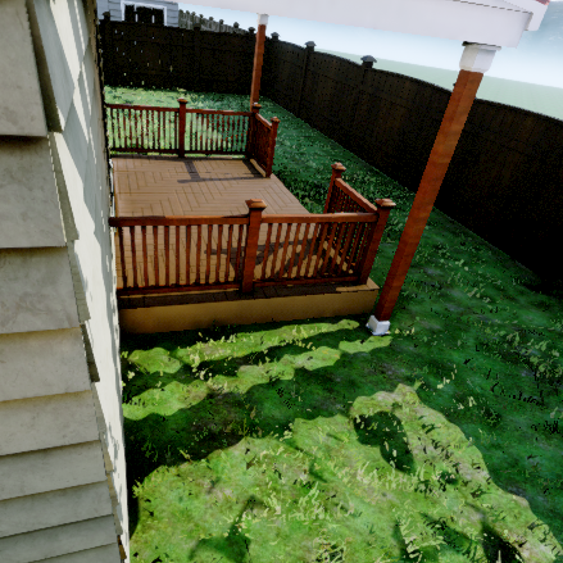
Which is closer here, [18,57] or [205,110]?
[18,57]

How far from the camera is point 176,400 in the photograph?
3519mm

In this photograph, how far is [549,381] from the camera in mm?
4485

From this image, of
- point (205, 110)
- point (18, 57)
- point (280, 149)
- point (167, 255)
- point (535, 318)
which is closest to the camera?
point (18, 57)

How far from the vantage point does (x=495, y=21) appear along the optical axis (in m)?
3.23

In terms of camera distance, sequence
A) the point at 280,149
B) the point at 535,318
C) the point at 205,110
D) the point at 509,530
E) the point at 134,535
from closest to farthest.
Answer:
the point at 134,535 → the point at 509,530 → the point at 535,318 → the point at 205,110 → the point at 280,149

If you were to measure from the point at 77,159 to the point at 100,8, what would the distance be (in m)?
22.1

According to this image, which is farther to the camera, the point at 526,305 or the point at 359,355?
the point at 526,305

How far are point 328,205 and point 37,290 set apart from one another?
4881 mm

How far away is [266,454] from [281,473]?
21 centimetres

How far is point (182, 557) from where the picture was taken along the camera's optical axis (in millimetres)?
2467

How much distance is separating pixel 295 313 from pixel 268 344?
0.58 metres

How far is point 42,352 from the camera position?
1.10m

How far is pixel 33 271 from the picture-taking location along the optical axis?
0.97 meters

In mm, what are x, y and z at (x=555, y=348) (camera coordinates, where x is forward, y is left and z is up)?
(5134, -3271, -825)

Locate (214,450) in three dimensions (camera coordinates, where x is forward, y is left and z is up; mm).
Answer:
(3160, 539, -1360)

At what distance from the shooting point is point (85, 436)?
1.32 meters

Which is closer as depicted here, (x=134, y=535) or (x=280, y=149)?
(x=134, y=535)

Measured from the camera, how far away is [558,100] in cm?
3568

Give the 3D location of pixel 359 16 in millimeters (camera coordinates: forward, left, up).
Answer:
(2881, -501, 1735)

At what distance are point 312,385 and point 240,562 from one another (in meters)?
1.74

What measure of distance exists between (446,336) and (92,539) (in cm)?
435

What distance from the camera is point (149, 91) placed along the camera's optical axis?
15.4 metres
